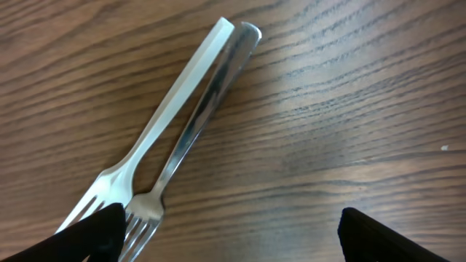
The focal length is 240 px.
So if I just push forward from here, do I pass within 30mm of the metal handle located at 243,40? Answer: No.
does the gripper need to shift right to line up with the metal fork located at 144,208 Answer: No.
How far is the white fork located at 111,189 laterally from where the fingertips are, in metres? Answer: Left: 0.082m.
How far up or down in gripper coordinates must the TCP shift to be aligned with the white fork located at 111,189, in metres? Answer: Down: 0.033m.
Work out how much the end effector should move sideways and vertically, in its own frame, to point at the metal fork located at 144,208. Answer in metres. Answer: Left: 0.060m / down: 0.046m.
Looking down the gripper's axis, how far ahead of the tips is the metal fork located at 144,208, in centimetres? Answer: 5.1cm.
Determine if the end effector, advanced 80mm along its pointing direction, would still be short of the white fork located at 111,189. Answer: No.
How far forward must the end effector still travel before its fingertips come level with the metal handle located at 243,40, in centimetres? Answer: 6.8cm.
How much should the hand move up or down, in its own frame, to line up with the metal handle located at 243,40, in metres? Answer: Up: 0.060m.
